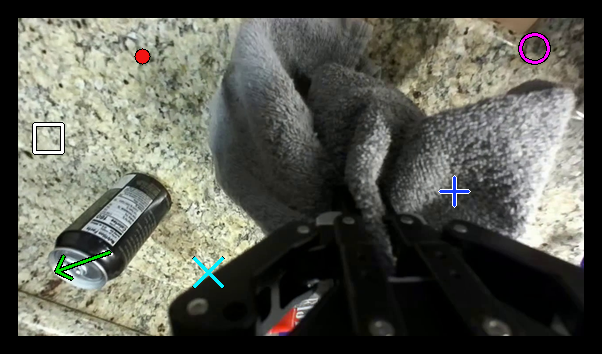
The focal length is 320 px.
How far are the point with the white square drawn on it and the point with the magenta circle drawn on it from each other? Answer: 50.1 centimetres
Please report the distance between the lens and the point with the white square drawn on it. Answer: 37.8 centimetres
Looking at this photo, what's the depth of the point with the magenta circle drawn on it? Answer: 26.4 centimetres
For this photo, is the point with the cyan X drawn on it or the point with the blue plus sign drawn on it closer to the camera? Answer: the point with the blue plus sign drawn on it
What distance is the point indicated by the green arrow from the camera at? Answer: 30.0 centimetres
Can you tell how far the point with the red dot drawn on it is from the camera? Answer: 30.7 centimetres
